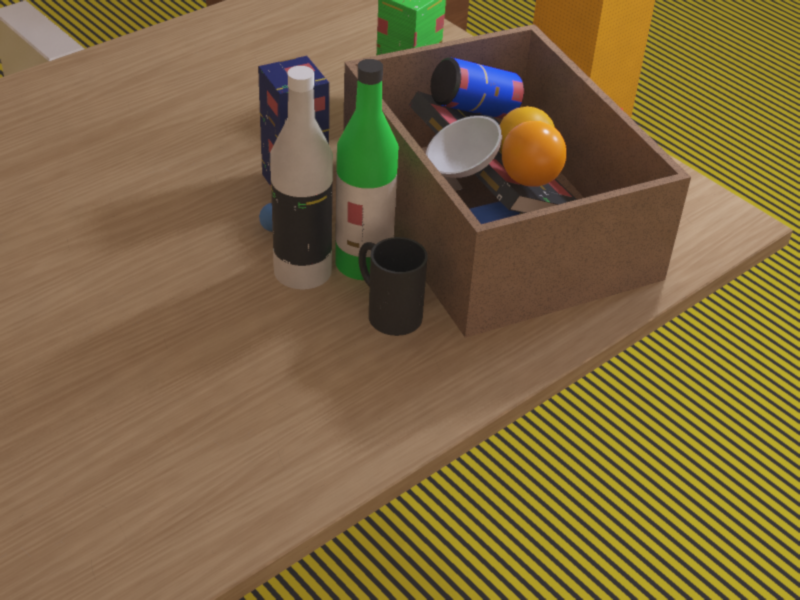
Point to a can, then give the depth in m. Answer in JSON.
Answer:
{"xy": [476, 88], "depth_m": 1.660}

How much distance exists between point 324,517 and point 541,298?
16.56 inches

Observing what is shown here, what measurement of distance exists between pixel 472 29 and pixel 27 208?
2.474 meters

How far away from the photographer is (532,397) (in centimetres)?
146.4

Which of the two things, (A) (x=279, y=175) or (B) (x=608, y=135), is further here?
(B) (x=608, y=135)

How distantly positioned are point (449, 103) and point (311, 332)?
380mm

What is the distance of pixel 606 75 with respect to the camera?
308.1 centimetres

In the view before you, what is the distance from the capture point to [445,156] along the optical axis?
1.608 meters

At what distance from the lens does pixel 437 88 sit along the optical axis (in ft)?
5.499

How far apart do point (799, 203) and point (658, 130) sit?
0.466 metres

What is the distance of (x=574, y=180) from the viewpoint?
176.6 cm

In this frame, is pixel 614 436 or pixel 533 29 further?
pixel 614 436

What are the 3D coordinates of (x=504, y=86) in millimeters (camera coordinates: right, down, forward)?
(145, -295, 1689)

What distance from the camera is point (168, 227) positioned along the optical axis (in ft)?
5.463

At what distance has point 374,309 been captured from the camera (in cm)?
151.5

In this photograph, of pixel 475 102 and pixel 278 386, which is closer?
pixel 278 386

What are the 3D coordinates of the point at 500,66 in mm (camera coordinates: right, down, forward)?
(147, -342, 1791)

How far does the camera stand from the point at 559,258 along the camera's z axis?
1509 mm
